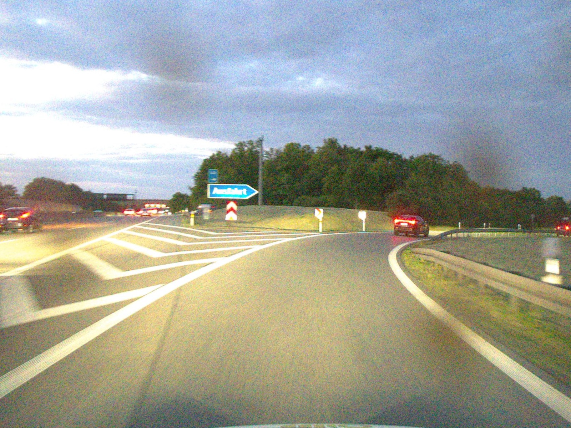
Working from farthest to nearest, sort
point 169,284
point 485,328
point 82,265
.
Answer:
point 82,265 > point 169,284 > point 485,328

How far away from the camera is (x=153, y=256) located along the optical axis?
16.3 metres

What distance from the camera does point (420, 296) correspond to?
10677 millimetres

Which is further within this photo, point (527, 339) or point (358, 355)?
point (527, 339)

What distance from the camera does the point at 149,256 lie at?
1631 cm

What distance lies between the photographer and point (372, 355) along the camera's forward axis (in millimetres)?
6111

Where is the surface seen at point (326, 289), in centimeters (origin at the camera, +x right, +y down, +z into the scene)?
(80, 140, 1123)

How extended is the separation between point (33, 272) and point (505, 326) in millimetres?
10003

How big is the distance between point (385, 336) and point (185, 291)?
4.16 metres

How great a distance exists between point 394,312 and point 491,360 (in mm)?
2776

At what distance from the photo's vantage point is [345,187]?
2924 inches

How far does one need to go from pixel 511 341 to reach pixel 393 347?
67.9 inches

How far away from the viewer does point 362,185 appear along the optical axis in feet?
237

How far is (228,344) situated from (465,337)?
3.04 metres

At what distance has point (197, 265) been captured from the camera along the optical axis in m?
14.1

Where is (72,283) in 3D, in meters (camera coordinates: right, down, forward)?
(-4.09, 1.27, 11.15)

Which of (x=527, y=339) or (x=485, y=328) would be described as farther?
(x=485, y=328)

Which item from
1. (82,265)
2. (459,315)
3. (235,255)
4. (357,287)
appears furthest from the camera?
(235,255)

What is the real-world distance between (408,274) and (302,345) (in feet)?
29.3

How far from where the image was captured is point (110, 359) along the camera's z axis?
18.5ft

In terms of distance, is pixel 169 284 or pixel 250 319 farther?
pixel 169 284

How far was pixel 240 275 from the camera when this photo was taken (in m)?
12.6

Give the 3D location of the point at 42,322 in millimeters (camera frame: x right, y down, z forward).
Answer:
(-3153, 1337, 7537)
